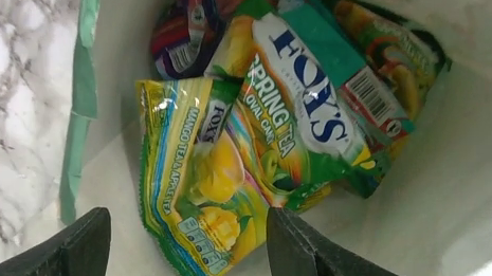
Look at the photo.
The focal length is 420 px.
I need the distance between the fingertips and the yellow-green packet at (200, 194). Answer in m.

0.084

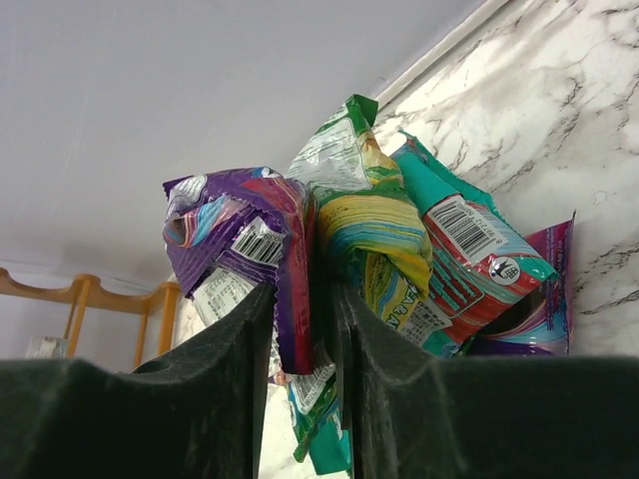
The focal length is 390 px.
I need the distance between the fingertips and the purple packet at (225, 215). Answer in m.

0.040

